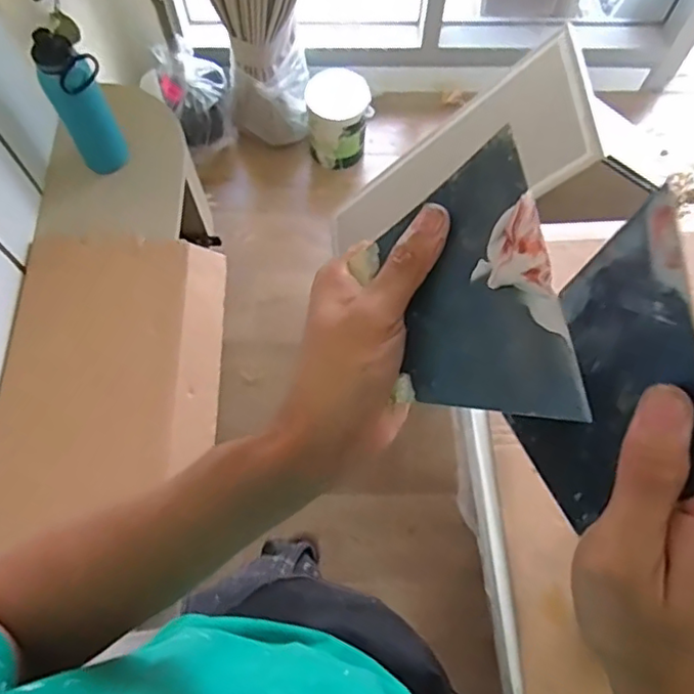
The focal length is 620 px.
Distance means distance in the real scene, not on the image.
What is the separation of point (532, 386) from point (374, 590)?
1255mm

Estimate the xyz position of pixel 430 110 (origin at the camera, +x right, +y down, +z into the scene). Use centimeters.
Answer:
(25.8, -73.2, 193.0)

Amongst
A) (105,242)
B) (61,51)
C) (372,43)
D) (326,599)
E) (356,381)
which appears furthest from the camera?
(372,43)

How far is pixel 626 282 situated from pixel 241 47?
1594 mm

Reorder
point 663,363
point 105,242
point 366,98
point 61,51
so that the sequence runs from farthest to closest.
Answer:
point 366,98, point 105,242, point 61,51, point 663,363

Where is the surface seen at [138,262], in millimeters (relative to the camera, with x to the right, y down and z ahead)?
(-388, -157, 1162)

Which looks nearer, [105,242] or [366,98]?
[105,242]

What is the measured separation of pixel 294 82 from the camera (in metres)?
1.75

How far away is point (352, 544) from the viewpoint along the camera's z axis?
144.8 cm

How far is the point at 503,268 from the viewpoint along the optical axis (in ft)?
0.98

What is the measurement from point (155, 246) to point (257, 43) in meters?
0.70

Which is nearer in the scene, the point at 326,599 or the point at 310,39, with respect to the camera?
the point at 326,599

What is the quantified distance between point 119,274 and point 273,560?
0.62 meters

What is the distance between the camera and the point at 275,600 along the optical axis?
625 millimetres

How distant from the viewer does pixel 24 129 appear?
3.758 feet

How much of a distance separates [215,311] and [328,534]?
61.1 cm

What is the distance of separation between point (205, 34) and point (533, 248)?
190.7 cm

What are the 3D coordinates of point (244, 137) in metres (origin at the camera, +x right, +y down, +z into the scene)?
(-0.301, -0.613, 1.828)

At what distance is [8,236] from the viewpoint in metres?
1.18

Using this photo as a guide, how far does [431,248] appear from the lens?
1.030 feet

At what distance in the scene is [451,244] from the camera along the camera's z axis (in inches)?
12.56

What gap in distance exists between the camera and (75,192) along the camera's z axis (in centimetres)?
121.2

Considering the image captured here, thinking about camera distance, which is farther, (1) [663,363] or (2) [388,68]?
(2) [388,68]
